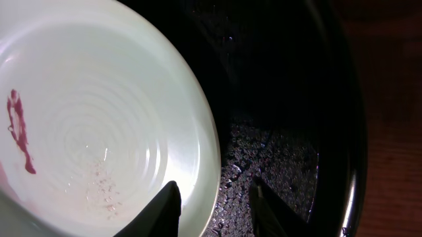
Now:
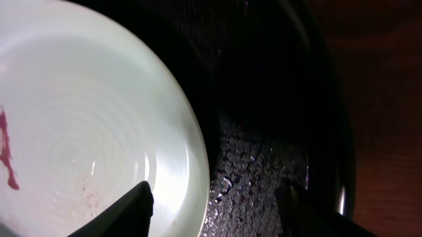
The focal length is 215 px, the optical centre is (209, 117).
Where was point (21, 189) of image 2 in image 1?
[37, 174]
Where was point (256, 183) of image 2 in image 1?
[266, 169]
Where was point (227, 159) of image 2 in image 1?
[238, 146]
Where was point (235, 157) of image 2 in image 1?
[245, 144]
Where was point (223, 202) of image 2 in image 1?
[232, 188]
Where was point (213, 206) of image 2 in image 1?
[223, 192]
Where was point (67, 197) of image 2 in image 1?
[83, 180]
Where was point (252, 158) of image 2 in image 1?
[262, 144]
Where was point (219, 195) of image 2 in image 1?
[229, 181]
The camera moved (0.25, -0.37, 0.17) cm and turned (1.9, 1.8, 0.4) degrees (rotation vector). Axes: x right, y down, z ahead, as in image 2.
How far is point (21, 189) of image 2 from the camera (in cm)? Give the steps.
In image 1: (37, 174)
Lens distortion: small
Without the rotation = (37, 174) rotated by (-1.9, -1.8, -0.4) degrees = (24, 185)
Parallax in y = 185 - 189 = -4 px, too small to triangulate
Estimated depth ~ 12.6 cm
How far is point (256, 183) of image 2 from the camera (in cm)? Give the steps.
In image 1: (266, 169)
Lens distortion: small
Without the rotation = (266, 169) rotated by (-1.9, -1.8, -0.4) degrees = (260, 176)
Parallax in y = 176 - 183 = -7 px, too small to triangulate
Estimated depth ~ 13.1 cm
